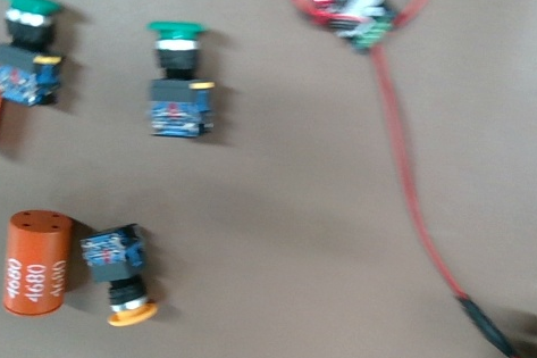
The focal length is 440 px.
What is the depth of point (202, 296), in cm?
37.2
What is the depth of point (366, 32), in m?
0.286
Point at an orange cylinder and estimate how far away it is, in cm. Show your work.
Location: (40, 233)
Edges: (32, 315), (41, 211)
Apparent size = sqrt((41 - 32)**2 + (315 - 211)**2) = 104 px
Actual size ~ 8.7 cm
Distance = focal length * actual size / apparent size = 440 * 8.7 / 104 = 36.8 cm
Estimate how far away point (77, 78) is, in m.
0.346
